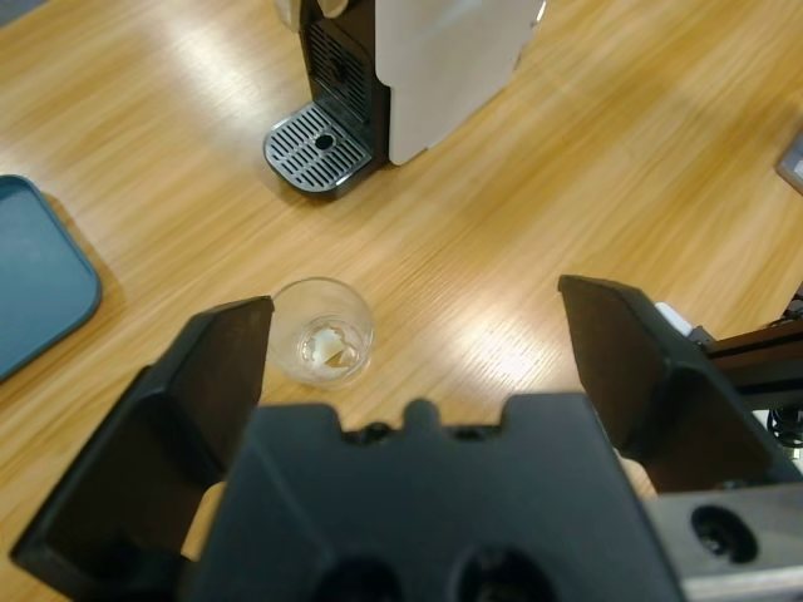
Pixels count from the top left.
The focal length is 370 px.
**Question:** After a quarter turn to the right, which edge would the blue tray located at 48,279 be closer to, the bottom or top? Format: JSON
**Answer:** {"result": "top"}

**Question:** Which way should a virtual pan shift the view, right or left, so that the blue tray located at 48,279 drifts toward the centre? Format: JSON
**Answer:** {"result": "left"}

